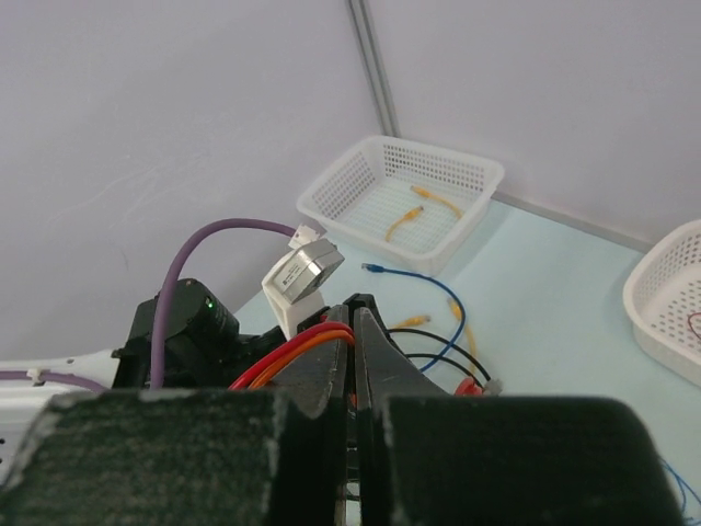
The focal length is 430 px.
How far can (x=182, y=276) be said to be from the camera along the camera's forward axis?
810 millimetres

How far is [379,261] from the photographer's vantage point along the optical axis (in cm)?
84.2

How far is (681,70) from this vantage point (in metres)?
0.512

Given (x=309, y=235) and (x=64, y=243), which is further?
(x=64, y=243)

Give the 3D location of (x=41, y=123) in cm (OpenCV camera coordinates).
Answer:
(-42.7, -19.3, 57.6)

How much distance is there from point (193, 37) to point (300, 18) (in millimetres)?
204

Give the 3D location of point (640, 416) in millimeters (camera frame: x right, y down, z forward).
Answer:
(361, 192, 537)

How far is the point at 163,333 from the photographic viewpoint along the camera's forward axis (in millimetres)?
297

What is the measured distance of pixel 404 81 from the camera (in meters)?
0.870

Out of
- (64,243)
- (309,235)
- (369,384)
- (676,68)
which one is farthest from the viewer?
(64,243)

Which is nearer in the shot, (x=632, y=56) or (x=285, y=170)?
(x=632, y=56)

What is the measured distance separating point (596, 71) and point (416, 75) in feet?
1.120

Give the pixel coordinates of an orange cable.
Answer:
(296, 353)

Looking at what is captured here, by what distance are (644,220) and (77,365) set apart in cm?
79.7

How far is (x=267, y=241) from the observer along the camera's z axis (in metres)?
0.910

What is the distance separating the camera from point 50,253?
0.648m

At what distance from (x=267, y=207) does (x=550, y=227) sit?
0.546 meters

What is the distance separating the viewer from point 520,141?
0.761 meters
